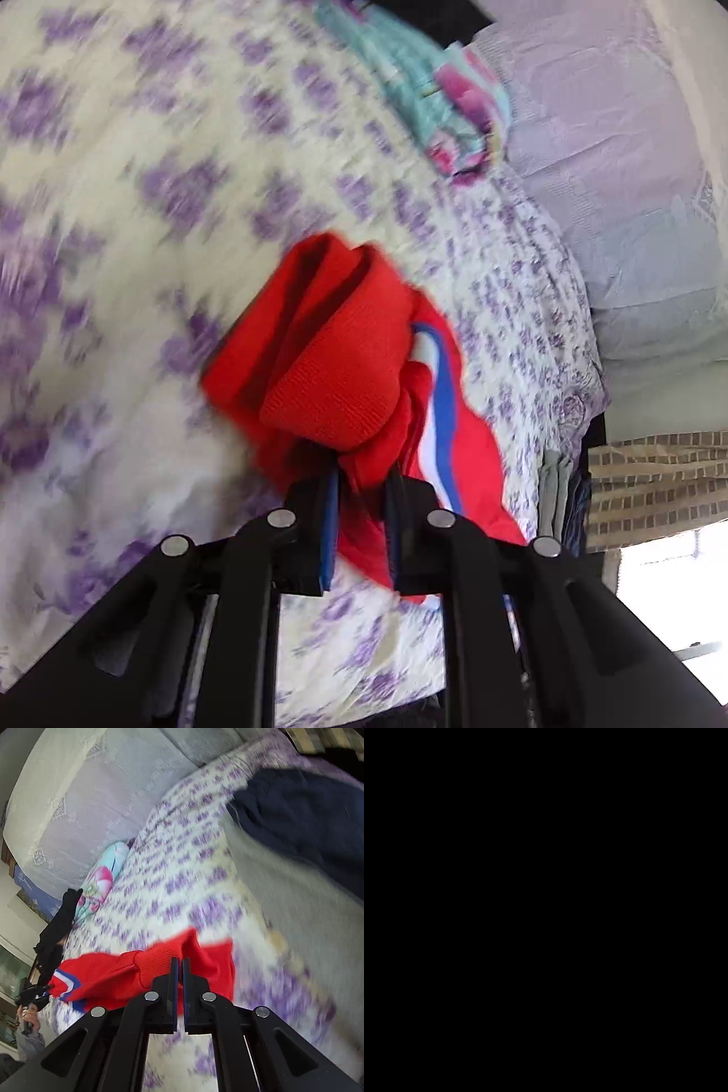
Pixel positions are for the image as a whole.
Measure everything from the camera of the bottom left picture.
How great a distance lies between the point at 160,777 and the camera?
59.9 centimetres

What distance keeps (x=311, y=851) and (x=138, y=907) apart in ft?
1.331

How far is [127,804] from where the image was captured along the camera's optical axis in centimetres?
73.7

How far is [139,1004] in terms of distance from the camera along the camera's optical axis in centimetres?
6.8

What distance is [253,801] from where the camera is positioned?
0.658ft

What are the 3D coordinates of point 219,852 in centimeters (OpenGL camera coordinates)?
(7.9, 12.0, -34.3)

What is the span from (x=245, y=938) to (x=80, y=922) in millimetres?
919

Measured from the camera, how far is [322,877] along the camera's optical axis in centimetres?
9.9

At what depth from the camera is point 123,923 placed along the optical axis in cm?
45.1

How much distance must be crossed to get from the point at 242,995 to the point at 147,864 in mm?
593

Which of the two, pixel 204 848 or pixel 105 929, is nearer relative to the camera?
pixel 204 848

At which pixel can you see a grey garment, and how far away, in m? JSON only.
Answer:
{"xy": [305, 924], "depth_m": 0.116}

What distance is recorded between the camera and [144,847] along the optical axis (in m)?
0.770

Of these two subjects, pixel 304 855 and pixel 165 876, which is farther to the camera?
pixel 165 876

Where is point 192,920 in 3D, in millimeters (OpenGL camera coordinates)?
(17, -16, -264)

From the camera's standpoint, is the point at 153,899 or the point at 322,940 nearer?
the point at 322,940

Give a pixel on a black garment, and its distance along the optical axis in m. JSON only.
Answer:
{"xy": [59, 918], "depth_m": 0.865}

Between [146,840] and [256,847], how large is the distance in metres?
0.684

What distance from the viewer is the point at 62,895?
1235mm
